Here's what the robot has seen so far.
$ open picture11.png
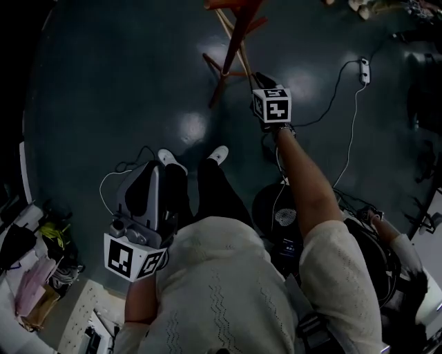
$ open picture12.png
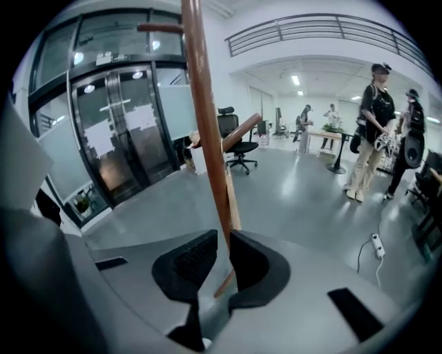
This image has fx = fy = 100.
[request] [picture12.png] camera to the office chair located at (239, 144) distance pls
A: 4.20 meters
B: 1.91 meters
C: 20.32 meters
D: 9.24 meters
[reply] B: 1.91 meters
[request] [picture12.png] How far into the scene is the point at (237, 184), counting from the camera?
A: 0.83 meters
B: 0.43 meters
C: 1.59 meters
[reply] C: 1.59 meters
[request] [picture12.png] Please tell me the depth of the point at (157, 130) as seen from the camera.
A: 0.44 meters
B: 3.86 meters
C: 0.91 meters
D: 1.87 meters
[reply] D: 1.87 meters
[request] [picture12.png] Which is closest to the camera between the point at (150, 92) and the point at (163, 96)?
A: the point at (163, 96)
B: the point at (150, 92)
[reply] B: the point at (150, 92)
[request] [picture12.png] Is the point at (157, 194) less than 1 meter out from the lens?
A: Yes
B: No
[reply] B: No
